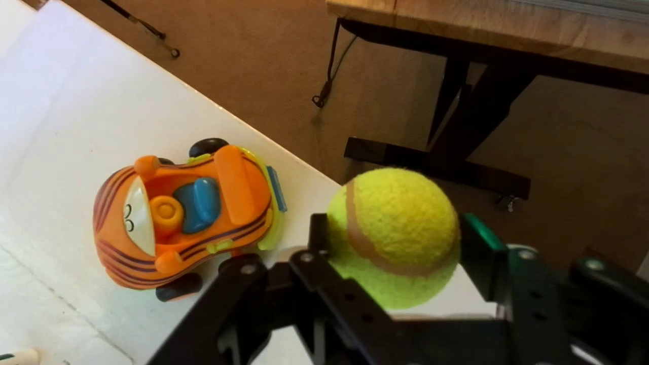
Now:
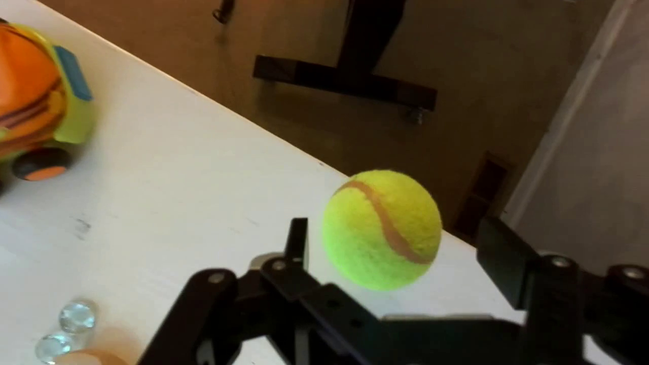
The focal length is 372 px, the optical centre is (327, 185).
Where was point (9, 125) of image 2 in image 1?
[234, 238]
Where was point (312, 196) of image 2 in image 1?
hidden
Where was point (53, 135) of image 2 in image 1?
[258, 244]
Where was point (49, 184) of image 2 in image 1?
hidden
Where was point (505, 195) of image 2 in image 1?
hidden
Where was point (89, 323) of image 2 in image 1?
out of view
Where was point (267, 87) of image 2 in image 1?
[355, 166]
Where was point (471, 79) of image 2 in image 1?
[568, 169]
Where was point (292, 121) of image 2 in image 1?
hidden
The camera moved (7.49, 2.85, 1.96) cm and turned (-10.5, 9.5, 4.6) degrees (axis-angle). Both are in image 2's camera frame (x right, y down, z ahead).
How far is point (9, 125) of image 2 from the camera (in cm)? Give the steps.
In image 1: (234, 238)
Lens distortion: small
Corrected for the turn = (234, 238) rotated by (10.5, -9.5, -4.6) degrees = (168, 181)
Disparity in x = 168 - 9 = 159 px
Pixels from centre = 168 - 327 = -159 px
Depth = (focal length * move right - pixels from centre * move ahead) / disparity = (372 * 7.49 - (-159) * 1.96) / 159 = (2786.28 - (-311.64)) / 159 = 3097.92 / 159 = 19.5 cm
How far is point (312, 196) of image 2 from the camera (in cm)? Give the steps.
In image 1: hidden, so can't triangulate
Depth ≈ 24.7 cm
